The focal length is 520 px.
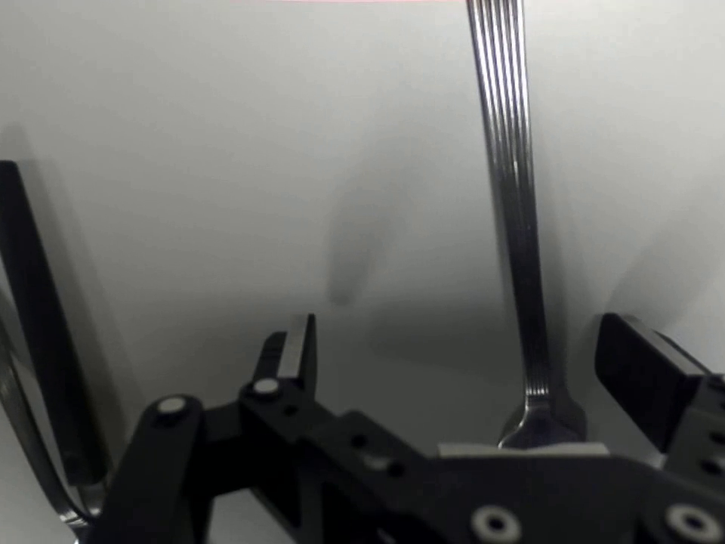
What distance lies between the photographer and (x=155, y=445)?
0.10 m

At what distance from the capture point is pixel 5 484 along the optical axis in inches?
7.77

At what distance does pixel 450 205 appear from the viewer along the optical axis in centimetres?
15.3

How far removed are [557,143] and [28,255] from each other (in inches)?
6.57

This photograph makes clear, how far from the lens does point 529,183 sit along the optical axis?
14.9cm

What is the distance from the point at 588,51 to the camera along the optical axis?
0.14m

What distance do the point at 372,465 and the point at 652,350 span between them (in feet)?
0.29

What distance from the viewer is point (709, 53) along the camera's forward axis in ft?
0.45

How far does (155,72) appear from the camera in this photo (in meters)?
0.15

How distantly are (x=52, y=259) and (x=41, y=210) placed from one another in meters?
0.02

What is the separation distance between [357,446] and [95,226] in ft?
0.41

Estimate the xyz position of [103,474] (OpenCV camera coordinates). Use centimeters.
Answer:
(-9.2, 7.3, 18.4)

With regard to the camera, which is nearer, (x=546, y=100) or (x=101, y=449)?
(x=546, y=100)

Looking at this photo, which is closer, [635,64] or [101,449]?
[635,64]

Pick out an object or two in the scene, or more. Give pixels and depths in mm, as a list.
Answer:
- grooved utensil (519, 204): 151 mm
- black cutlery handle (37, 301): 168 mm
- white table (219, 135): 156 mm
- metal utensil (521, 242): 152 mm

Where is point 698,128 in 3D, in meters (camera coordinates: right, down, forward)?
(0.091, -0.039, 0.141)

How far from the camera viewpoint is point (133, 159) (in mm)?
160

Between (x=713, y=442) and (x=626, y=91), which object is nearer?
(x=713, y=442)
